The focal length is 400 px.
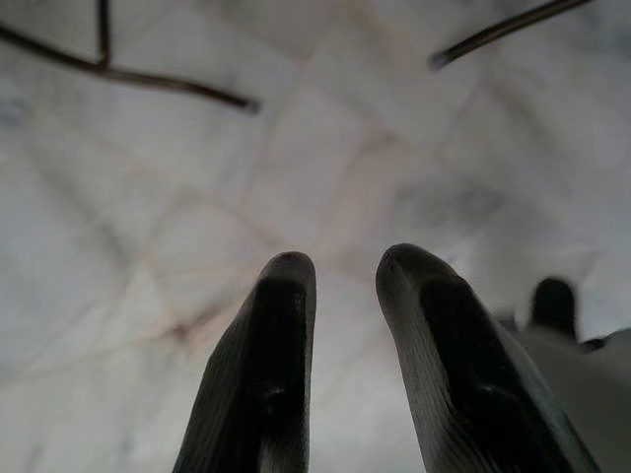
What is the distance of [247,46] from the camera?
2.560 feet

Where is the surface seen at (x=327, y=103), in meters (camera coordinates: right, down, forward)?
(0.016, -0.253, 0.756)

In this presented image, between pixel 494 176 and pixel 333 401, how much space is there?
19.10 inches

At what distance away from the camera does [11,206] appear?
0.795m

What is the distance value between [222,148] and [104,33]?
0.258 meters

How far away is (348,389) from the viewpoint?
0.673 metres

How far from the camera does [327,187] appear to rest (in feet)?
2.334

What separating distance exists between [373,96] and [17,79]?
2.340 feet

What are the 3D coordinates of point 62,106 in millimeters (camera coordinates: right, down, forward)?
(-514, -262, 795)

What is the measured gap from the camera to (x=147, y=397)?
2.322 ft

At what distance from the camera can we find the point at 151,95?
784 mm

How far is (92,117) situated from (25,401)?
56.2cm

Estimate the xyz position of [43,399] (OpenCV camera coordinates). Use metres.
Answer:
(-0.522, 0.306, 0.755)

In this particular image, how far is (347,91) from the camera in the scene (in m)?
0.760

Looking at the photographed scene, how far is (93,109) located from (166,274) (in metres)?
0.371

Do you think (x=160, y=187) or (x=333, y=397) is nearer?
(x=333, y=397)

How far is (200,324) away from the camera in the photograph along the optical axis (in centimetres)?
69.7

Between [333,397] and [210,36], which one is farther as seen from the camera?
[210,36]

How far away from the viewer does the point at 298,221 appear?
2.301 ft

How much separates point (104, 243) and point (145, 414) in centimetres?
32.5

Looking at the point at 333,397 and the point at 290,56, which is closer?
the point at 333,397
